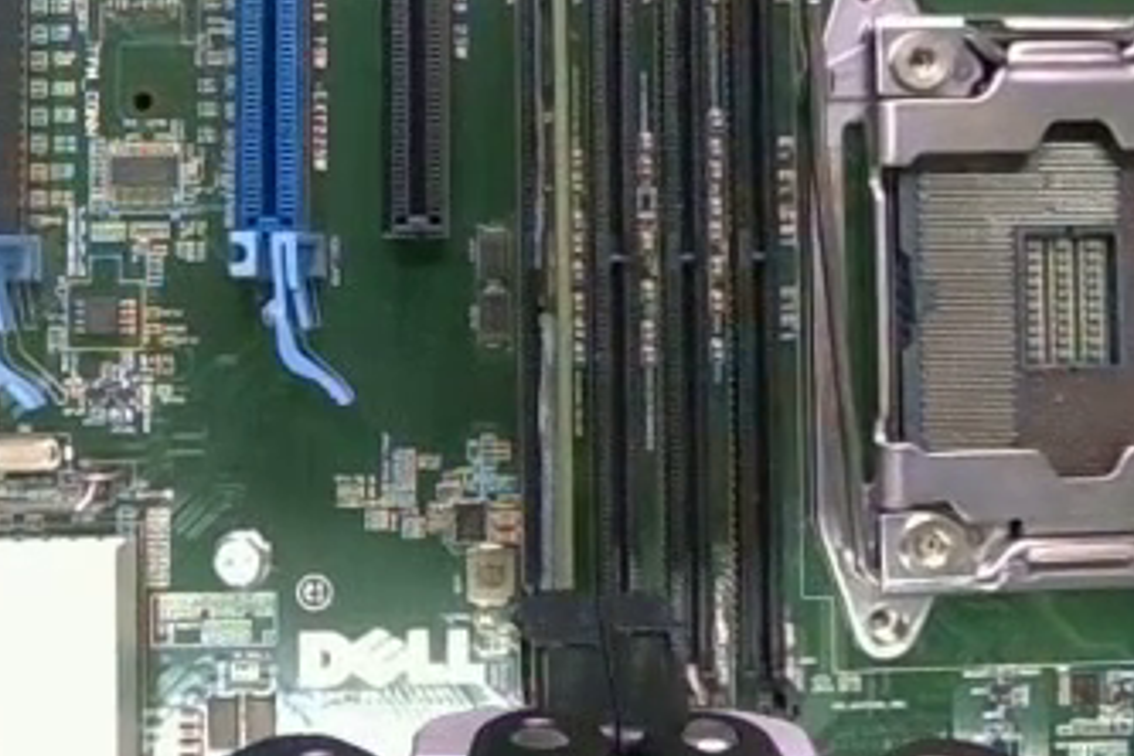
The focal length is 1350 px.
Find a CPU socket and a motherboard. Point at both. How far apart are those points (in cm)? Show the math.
CPU socket: pixel (1081, 383), depth ≈ 19.7 cm
Motherboard: pixel (318, 28), depth ≈ 19.6 cm
Gap in the image plane ≈ 12.4 cm
Depth gap = 19.7 − 19.6 = 0.1 cm
Straight-line distance = √(gap in the image plane² + depth gap²) = √(12.4² + 0.1²) = 12.4 cm
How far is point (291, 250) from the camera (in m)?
0.18
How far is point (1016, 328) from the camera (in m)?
0.20
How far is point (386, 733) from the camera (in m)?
0.19
